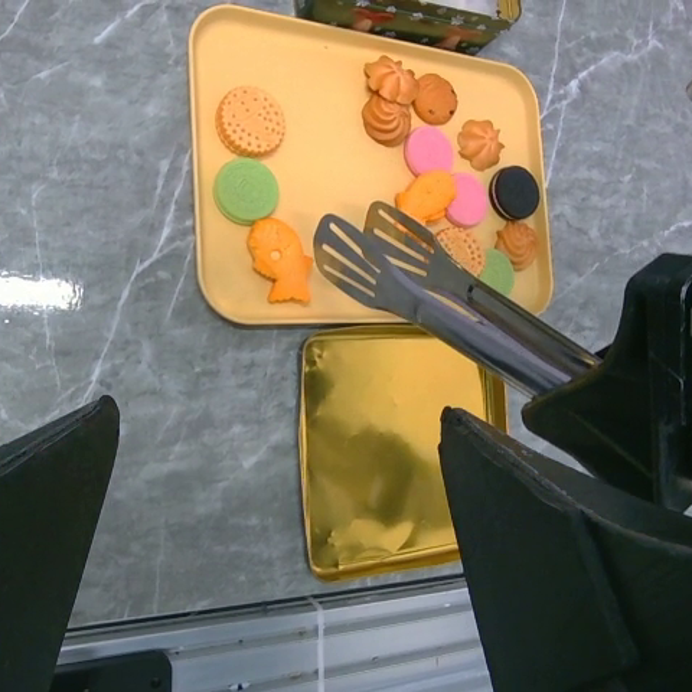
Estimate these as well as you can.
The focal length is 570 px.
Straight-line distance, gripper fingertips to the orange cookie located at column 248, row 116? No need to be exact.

295 millimeters

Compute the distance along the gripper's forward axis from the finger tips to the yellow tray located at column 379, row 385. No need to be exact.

167 millimeters

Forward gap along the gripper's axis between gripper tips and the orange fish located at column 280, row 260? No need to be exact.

208 millimeters

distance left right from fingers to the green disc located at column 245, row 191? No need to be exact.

Left by 34 millimeters

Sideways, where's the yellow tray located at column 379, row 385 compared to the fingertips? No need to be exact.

Right by 64 millimeters

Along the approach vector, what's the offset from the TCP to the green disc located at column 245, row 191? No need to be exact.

245 millimeters

